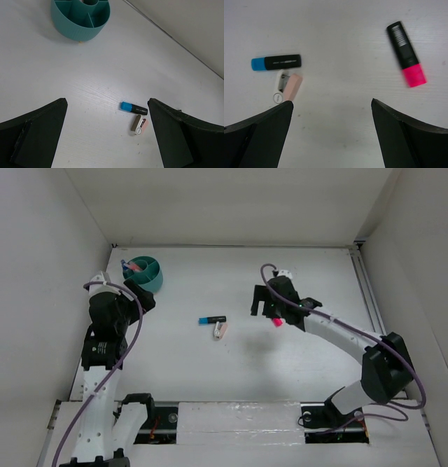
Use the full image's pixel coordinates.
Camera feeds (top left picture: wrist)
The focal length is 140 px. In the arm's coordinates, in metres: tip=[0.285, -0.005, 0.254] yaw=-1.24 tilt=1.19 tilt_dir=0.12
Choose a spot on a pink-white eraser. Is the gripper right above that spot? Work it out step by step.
Pink-white eraser: at (140, 125)
Where the gripper would land: (67, 113)
Error right in the image ≈ 0.221 m
Error up in the image ≈ -0.037 m
Image right, in the arm's axes = (cos(yaw), sin(yaw)) = (cos(-1.24), sin(-1.24)) = (0.325, -0.946)
Image up, in the arm's axes = (-sin(yaw), cos(yaw)) = (0.946, 0.325)
Move = error right · image right + error up · image up = 0.221 · (0.325, -0.946) + (-0.037) · (0.946, 0.325) = (0.037, -0.221) m
Goal = tip + move = (0.285, -0.005) + (0.037, -0.221) = (0.322, -0.226) m
Length of the move = √(0.037² + (-0.221)²) = 0.224 m
Lined up (within 0.02 m)? 0.224 ≥ 0.02, so no
